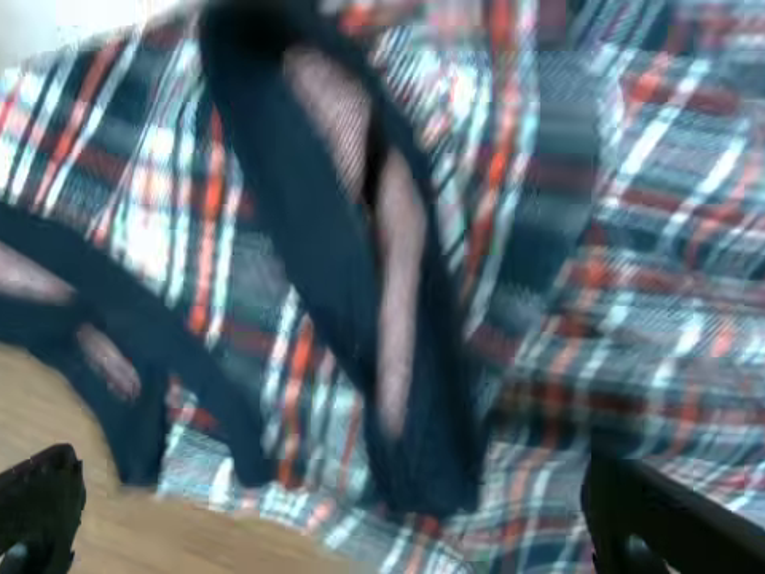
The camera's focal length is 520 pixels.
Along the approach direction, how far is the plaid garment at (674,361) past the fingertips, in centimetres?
9.5 cm

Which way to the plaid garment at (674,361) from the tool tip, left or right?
right

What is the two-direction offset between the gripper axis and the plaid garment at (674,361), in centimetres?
right 13.1 cm / down 4.0 cm

